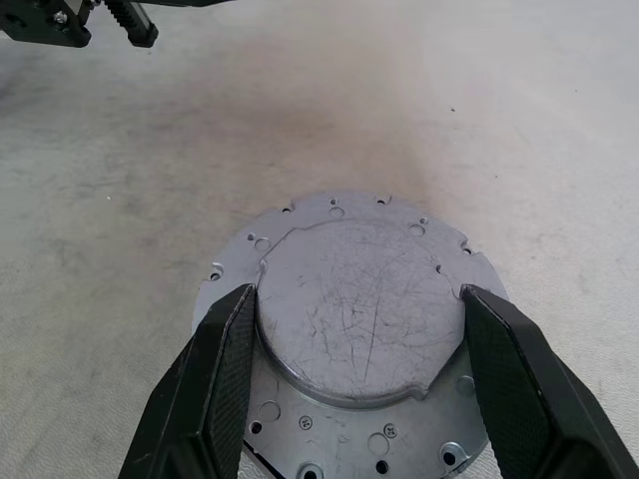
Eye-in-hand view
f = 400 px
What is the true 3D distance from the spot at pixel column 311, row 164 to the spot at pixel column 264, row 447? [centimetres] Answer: Estimated: 13.1 centimetres.
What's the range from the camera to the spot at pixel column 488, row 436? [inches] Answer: Its depth is about 3.2 inches.
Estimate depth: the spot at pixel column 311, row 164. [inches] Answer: It's roughly 7.3 inches from the lens.
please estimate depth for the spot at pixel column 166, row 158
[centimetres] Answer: The camera is 18.7 centimetres from the spot at pixel column 166, row 158.
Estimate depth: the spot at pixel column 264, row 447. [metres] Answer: Its depth is about 0.083 metres.
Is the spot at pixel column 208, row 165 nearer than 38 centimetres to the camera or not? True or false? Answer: true
